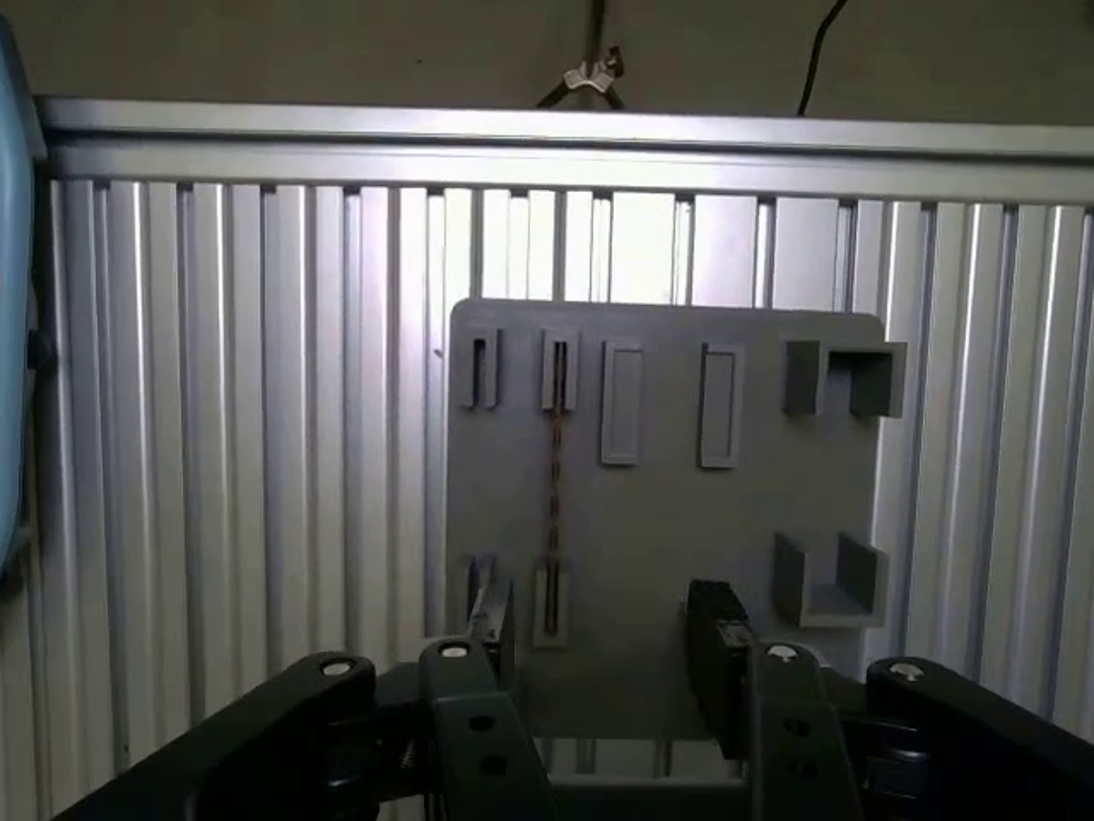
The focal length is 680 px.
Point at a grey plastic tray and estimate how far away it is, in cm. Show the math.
Position in the image: (720, 426)
Edges: (663, 736), (679, 309)
Size in pixels = √((679 - 663)² + (736 - 309)²) = 427 px
Actual size ≈ 21.4 cm
Depth = focal length × actual size / size in pixels = 680 × 21.4 / 427 = 34.1 cm
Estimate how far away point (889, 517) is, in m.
0.336
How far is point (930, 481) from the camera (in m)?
0.334
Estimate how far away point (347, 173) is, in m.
0.319
